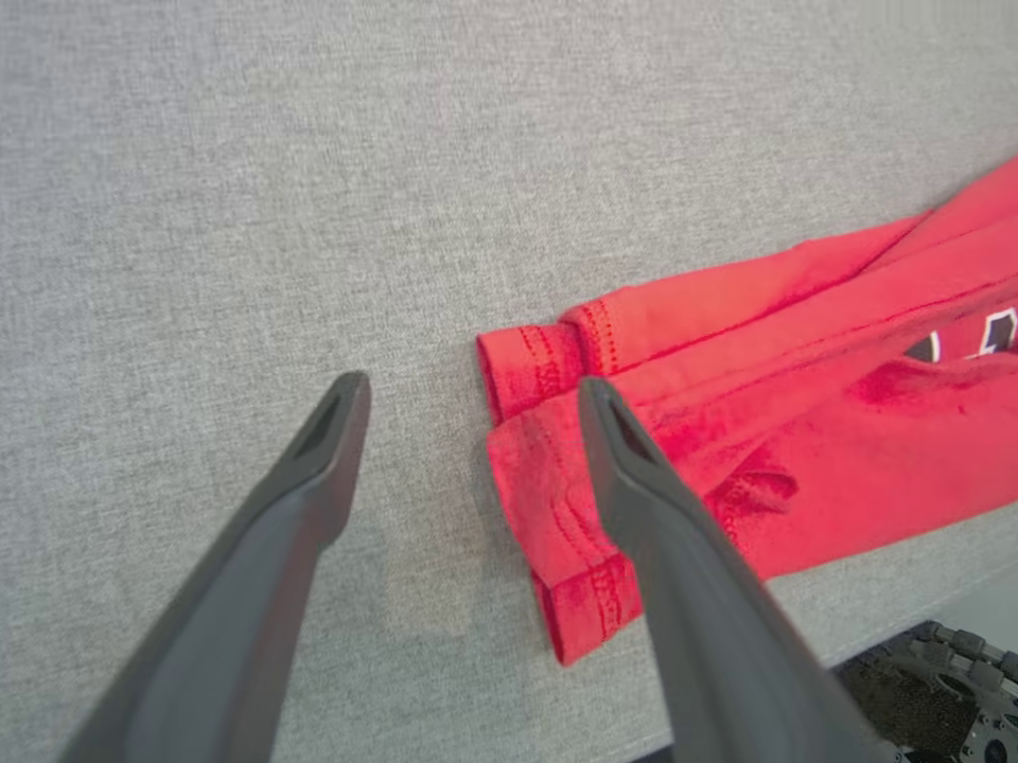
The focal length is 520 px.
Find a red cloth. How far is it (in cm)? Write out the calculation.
Position in the image: (841, 443)
Opposite edges: (795, 247), (899, 539)
Size in pixels = sqrt((899 - 795)**2 + (539 - 247)**2) = 310 px
Real size ~ 10.4 cm
Distance from the camera = focal length * real size / size in pixels = 520 * 10.4 / 310 = 17.4 cm
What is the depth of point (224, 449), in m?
0.136
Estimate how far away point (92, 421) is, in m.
0.131
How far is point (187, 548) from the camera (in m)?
0.131
